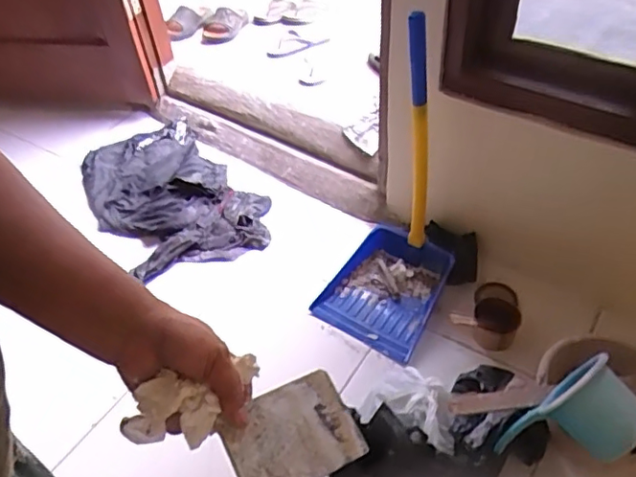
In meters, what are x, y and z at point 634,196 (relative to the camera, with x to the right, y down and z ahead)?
(0.625, -0.082, 1.151)

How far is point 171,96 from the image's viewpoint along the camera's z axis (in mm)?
1760

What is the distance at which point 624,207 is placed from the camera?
3.875 ft

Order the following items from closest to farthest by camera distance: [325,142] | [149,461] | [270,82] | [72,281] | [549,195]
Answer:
[72,281]
[149,461]
[549,195]
[325,142]
[270,82]

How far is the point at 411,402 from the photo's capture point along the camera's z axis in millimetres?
1053

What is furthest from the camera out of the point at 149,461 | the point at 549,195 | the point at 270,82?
the point at 270,82

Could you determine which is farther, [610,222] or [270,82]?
[270,82]

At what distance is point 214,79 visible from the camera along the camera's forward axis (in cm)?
181.3

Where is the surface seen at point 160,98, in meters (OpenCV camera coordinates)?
(-0.475, -0.423, 1.759)

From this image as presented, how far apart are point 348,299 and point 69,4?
3.623ft

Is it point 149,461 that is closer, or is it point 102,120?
point 149,461

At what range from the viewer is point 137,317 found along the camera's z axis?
0.43m

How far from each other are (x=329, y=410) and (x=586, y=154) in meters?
0.89

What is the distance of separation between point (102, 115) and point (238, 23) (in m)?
0.52

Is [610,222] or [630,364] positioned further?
[610,222]

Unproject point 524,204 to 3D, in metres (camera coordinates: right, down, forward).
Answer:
(0.493, -0.081, 1.393)

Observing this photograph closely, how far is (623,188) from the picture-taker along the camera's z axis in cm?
115.3

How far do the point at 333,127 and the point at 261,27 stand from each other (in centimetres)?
55.6

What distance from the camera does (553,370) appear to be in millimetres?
1042

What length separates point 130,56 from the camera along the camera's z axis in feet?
5.57

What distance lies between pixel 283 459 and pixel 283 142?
4.054 feet

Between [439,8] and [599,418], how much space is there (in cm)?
70.3

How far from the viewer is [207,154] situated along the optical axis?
169.2 centimetres
